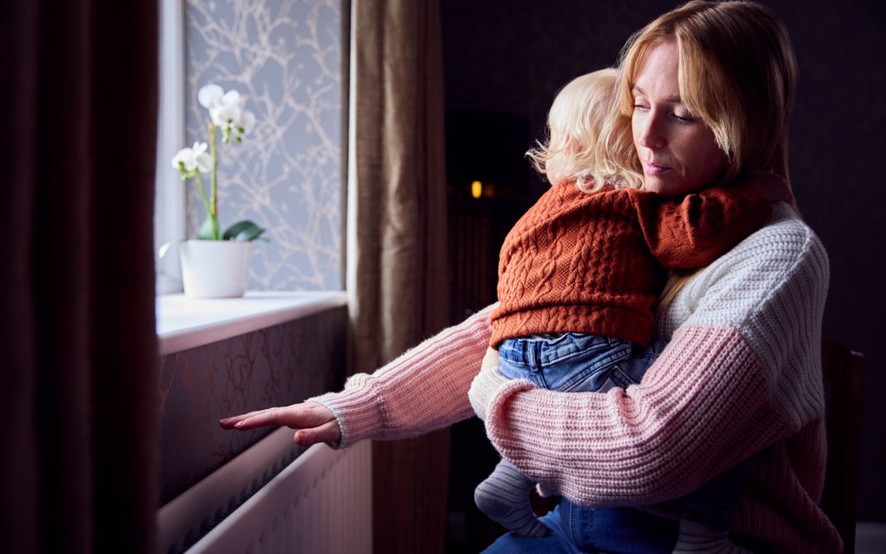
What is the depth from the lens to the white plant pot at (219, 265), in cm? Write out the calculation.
Opposite edges: (180, 266), (249, 266)
Physical span parallel to the image plane ≈ 15.1 cm
Apparent span = 249 - 180 = 69 px
Focal length ≈ 660 px
Distance from the camera = focal length · physical span / apparent span = 660 · 15.1 / 69 = 144.4 cm
